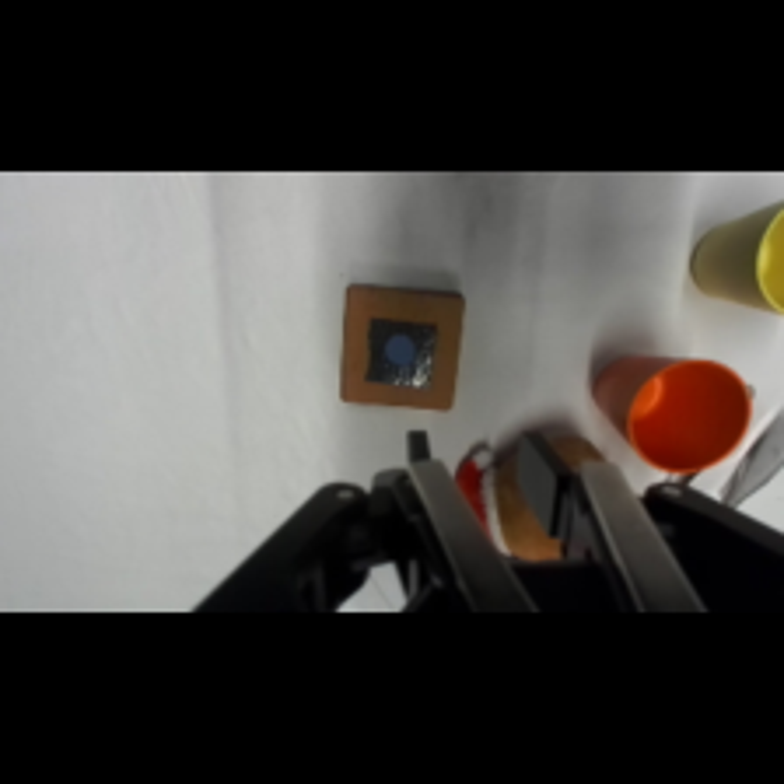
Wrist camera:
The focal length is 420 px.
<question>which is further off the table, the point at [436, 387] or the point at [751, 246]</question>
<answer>The point at [751, 246]</answer>
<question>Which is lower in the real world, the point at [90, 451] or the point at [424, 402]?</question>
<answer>The point at [90, 451]</answer>
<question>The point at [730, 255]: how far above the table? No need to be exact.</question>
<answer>~5 cm</answer>
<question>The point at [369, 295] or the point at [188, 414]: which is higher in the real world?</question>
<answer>The point at [369, 295]</answer>
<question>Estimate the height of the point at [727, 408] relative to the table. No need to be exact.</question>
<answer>~7 cm</answer>
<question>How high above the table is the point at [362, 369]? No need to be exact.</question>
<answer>~4 cm</answer>
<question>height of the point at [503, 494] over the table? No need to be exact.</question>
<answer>~5 cm</answer>
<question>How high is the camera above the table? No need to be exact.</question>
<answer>~35 cm</answer>
